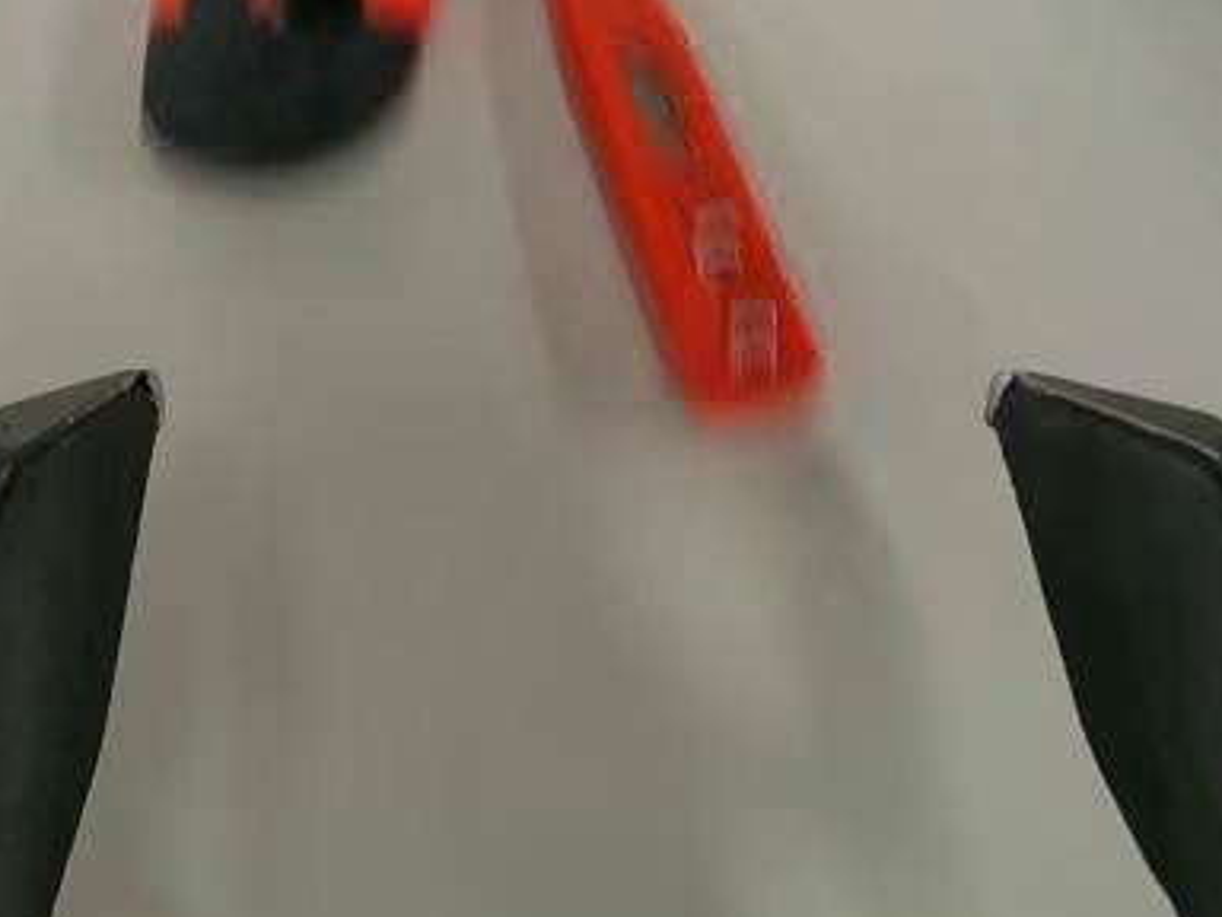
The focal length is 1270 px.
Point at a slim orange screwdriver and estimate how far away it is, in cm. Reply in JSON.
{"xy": [723, 310], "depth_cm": 15.0}
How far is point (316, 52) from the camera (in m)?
0.156
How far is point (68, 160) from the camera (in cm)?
15.2
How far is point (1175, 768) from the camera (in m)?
0.076
